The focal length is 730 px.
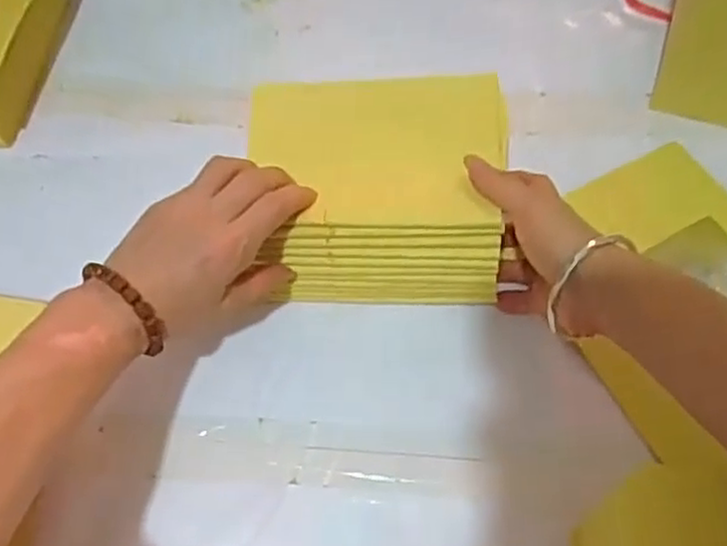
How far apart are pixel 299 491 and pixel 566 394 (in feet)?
0.58

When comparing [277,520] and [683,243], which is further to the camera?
[683,243]

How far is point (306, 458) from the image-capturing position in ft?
1.50

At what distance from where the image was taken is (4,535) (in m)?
0.30

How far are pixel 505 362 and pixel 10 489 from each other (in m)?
0.29

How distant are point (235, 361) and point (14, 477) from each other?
0.19m

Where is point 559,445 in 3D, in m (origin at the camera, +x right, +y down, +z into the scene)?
(0.121, 0.107, 0.451)

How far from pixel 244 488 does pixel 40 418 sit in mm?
160

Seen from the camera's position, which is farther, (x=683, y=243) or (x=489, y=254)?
(x=683, y=243)

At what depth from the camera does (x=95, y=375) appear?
0.36 m

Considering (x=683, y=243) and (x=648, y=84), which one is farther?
(x=648, y=84)

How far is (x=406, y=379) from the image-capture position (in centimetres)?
47.5

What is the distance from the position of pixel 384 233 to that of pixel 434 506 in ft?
0.55

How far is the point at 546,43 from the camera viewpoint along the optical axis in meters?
0.59

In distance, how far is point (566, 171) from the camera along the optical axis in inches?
20.85

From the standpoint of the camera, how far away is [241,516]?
443 mm

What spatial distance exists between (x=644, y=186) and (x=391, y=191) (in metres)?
0.20

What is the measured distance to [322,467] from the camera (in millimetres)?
453

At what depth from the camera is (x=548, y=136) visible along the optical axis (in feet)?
1.80

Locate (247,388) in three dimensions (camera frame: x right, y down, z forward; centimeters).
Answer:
(-7.5, 7.5, 47.5)

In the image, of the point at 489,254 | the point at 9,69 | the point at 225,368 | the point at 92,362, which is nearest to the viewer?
the point at 92,362

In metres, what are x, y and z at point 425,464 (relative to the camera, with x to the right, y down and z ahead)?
(0.038, 0.119, 0.452)

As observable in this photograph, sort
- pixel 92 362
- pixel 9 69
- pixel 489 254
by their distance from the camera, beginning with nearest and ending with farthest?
1. pixel 92 362
2. pixel 489 254
3. pixel 9 69
